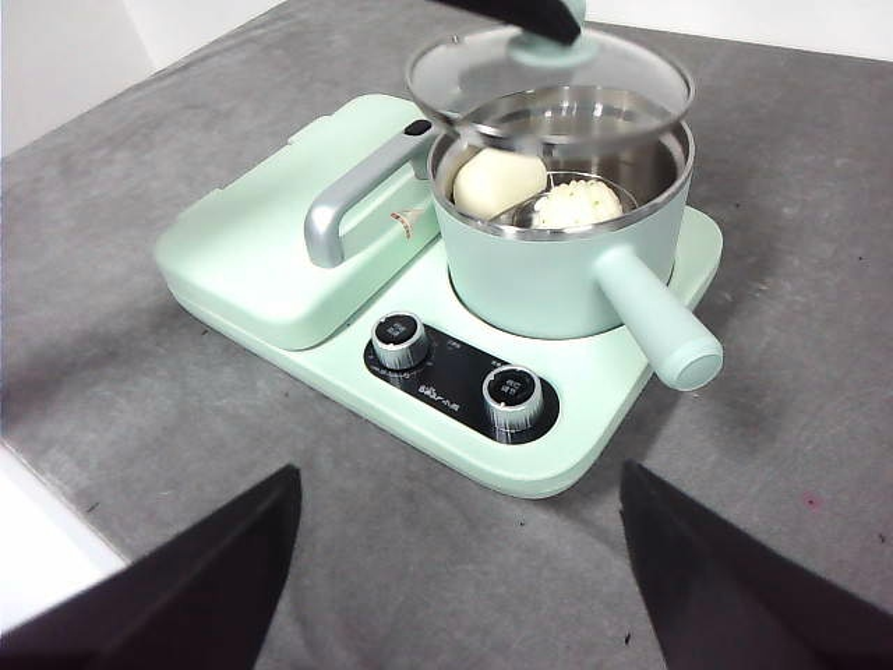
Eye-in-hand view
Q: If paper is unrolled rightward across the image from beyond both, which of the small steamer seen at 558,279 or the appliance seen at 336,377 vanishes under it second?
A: The small steamer.
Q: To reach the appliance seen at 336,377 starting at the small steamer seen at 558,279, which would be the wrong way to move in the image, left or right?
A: Right.
